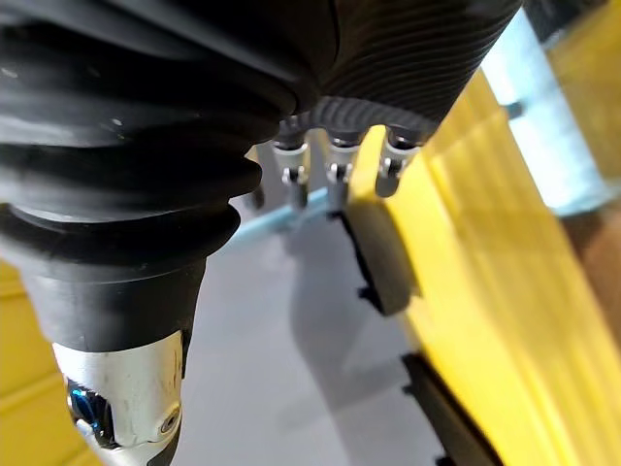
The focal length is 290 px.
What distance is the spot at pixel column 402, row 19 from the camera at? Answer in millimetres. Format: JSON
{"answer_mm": 68}
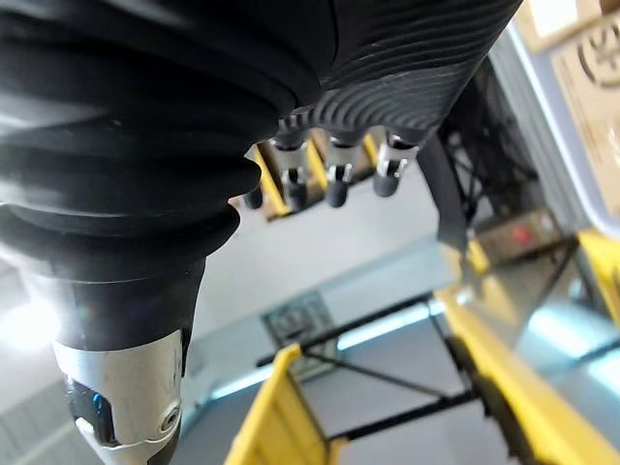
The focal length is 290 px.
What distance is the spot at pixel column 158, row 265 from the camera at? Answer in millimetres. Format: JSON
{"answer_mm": 63}
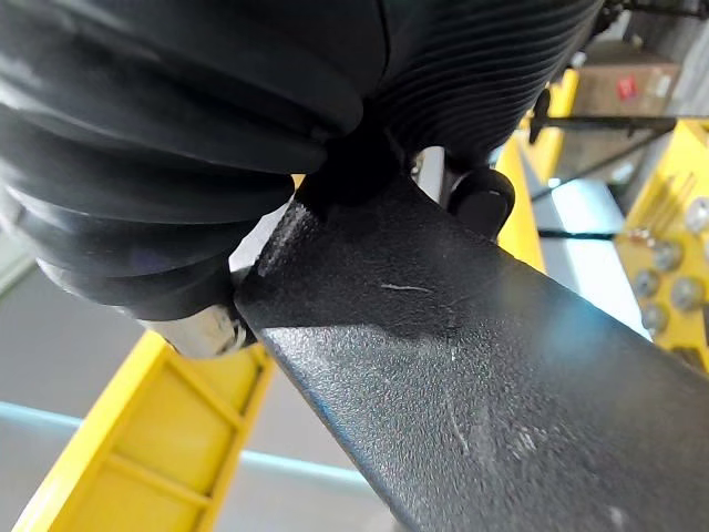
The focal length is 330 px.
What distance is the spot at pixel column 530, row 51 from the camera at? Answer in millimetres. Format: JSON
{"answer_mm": 61}
